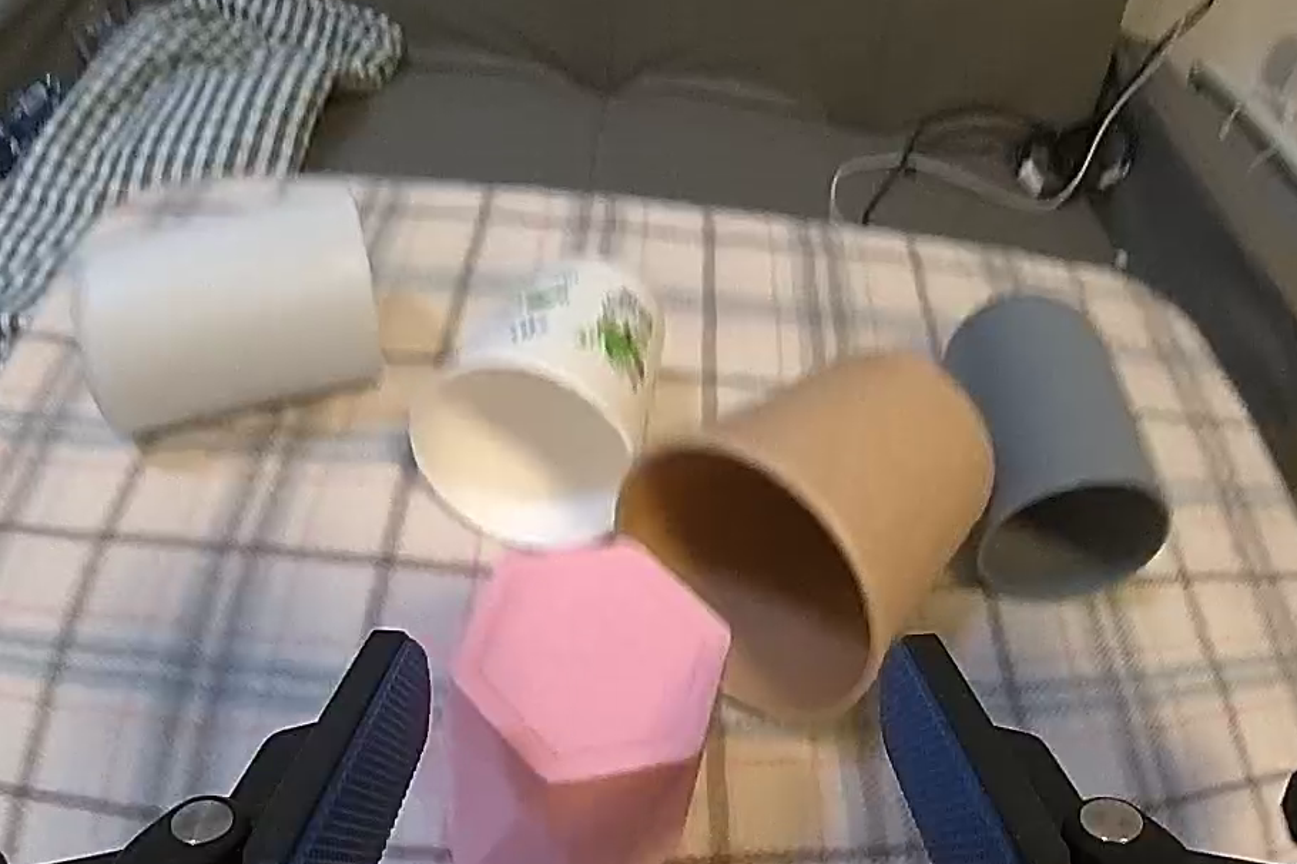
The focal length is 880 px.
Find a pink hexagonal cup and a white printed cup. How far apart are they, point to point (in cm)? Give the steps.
Pink hexagonal cup: at (585, 660), depth ≈ 15.4 cm
White printed cup: at (529, 435), depth ≈ 25.5 cm
Difference in the image plane ≈ 4.6 cm
Depth difference = 25.5 − 15.4 = 10.1 cm
Total distance = √(difference in the image plane² + depth difference²) = √(4.6² + 10.1²) = 11.1 cm
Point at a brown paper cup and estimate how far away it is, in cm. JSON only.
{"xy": [774, 532], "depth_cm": 29.3}
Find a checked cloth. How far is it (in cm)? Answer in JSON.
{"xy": [101, 622], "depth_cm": 23.2}
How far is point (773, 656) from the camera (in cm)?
26.0
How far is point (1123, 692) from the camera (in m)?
0.272
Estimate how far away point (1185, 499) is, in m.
0.341
